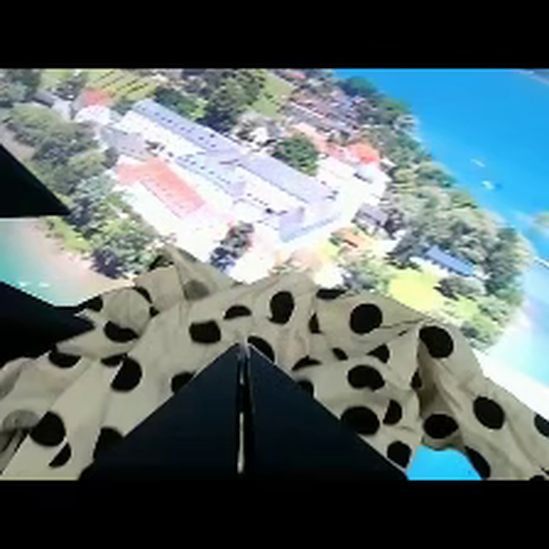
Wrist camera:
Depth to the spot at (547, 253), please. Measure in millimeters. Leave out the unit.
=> 434
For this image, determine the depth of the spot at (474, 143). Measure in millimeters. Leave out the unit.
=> 487
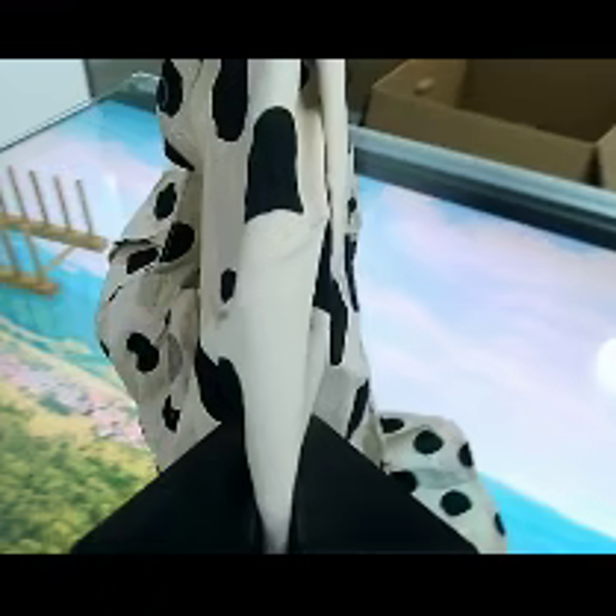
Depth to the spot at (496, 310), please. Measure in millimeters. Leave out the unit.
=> 708
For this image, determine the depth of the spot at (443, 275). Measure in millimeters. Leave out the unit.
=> 754
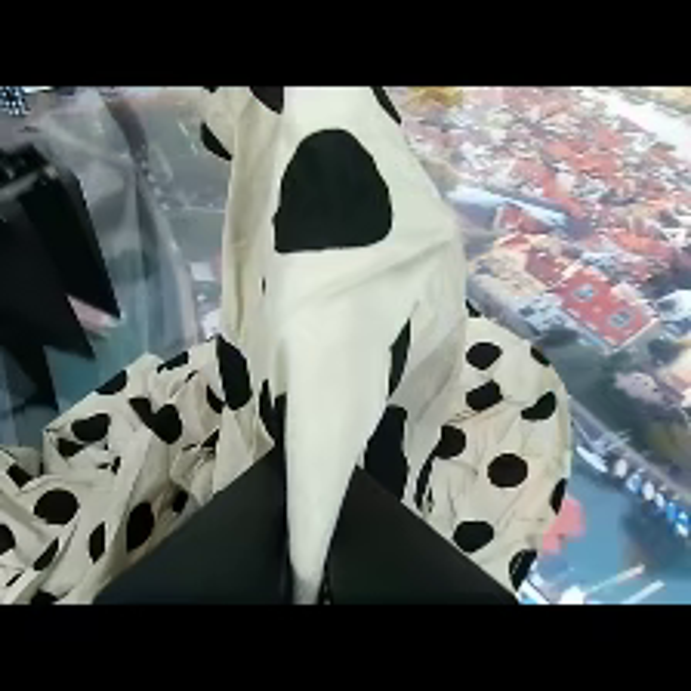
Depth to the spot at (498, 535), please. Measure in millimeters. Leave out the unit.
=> 442
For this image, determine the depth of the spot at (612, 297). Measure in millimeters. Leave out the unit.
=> 547
